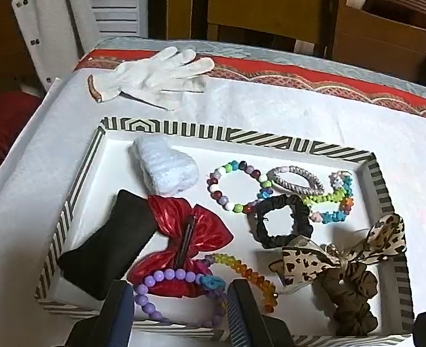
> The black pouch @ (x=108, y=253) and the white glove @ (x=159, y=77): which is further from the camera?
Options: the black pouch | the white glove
the white glove
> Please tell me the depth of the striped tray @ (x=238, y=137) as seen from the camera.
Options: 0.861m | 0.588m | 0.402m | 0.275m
0.402m
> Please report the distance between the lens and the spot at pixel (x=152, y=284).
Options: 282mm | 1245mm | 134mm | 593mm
282mm
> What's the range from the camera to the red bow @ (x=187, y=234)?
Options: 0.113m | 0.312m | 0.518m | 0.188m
0.312m
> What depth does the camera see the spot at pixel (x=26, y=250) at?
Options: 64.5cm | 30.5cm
30.5cm
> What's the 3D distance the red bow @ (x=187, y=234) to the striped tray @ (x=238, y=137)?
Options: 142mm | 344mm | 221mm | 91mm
142mm
